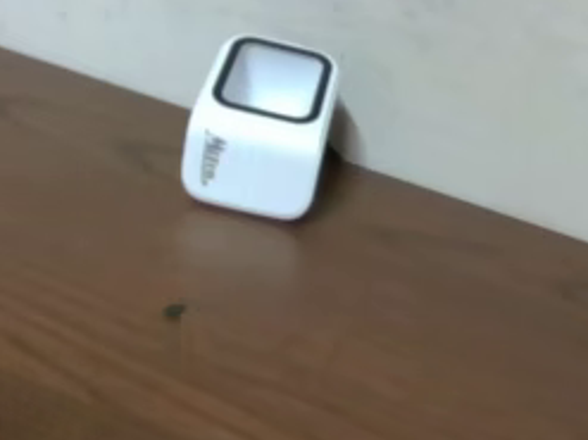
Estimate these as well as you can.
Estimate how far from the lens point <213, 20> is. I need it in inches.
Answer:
25.0 inches.
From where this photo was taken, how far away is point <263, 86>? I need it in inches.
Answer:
21.1 inches.
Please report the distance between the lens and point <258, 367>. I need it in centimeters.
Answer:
38.5 centimeters.
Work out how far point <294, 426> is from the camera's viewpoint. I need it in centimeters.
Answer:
35.0 centimeters.
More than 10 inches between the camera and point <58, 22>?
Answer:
Yes.
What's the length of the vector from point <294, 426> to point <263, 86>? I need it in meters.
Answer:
0.261 meters.
